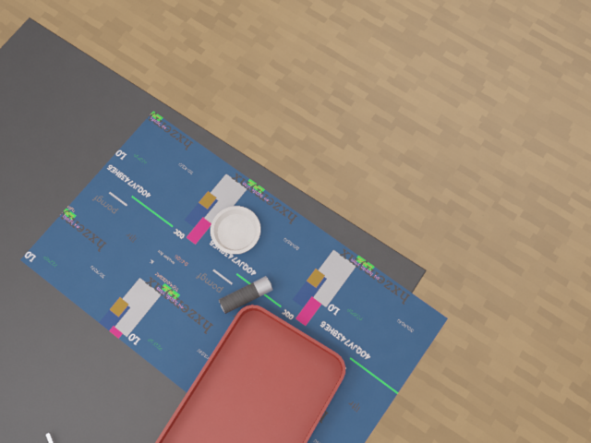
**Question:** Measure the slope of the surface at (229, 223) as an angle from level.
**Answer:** 0°.

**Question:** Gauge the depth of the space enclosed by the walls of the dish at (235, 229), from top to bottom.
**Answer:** 0.4 inches.

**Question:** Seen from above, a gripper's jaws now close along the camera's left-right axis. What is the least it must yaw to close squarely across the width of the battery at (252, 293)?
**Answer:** 63°.

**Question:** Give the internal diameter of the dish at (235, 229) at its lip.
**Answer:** 2.3 inches.

